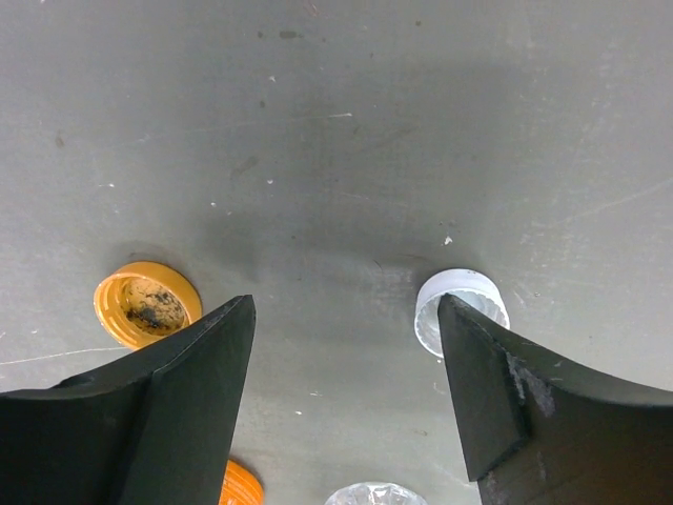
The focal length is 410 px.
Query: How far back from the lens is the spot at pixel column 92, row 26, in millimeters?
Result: The spot at pixel column 92, row 26 sits about 123 millimeters away.
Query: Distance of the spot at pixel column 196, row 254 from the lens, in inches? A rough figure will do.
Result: About 6 inches from the camera.
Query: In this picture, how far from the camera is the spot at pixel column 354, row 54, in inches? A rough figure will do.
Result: The camera is 5 inches from the spot at pixel column 354, row 54.
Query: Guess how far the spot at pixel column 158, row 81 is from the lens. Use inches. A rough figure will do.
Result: That's 5 inches.
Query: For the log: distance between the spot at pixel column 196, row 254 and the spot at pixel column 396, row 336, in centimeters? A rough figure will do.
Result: Around 8 centimeters.
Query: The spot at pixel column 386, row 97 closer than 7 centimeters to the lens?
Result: no
